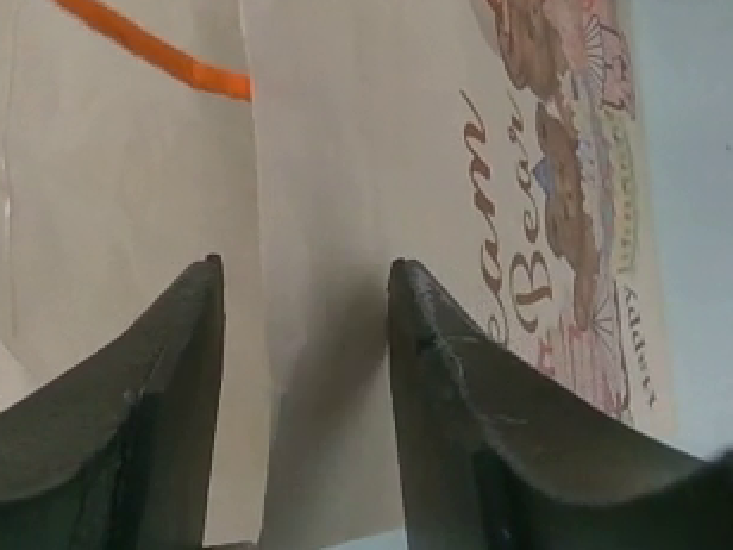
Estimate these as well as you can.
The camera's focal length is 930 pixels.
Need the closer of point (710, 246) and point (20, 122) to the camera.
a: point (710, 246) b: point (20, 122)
b: point (20, 122)
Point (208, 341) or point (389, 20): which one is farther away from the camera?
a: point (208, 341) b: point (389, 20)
b: point (389, 20)
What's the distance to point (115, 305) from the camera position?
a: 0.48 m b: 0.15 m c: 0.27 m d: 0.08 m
c: 0.27 m
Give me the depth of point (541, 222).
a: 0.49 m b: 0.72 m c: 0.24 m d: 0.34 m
c: 0.24 m
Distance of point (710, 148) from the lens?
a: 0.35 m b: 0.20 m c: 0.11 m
a: 0.35 m
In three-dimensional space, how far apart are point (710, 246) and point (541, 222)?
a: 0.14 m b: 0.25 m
a: 0.14 m
